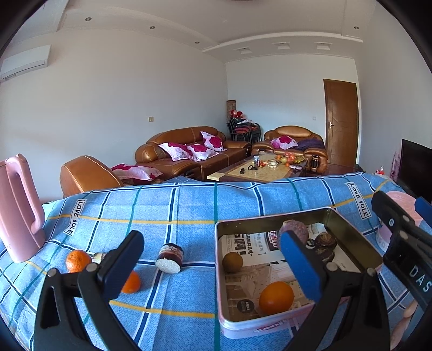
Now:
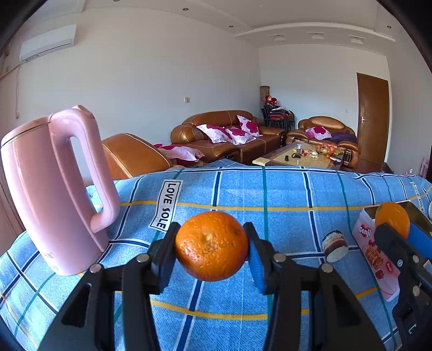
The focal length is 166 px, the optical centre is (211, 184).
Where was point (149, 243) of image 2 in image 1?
[60, 242]
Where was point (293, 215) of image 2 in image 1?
[151, 227]
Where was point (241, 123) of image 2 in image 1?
[204, 139]
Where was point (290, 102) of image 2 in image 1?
[257, 114]
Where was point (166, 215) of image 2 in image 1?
[74, 224]
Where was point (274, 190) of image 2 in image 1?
[140, 206]
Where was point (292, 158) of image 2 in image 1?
[249, 170]
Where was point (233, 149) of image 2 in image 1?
[192, 166]
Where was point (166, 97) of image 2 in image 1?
[130, 118]
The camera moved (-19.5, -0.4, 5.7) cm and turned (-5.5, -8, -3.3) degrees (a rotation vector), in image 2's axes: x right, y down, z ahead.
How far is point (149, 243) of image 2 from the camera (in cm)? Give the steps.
Match in image 1: (60, 242)
Lens distortion: too large to triangulate
Depth by eye ~ 21.3 cm
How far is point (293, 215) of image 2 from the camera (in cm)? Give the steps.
Match in image 1: (151, 227)
Lens distortion: too large to triangulate
Depth by eye ~ 23.1 cm
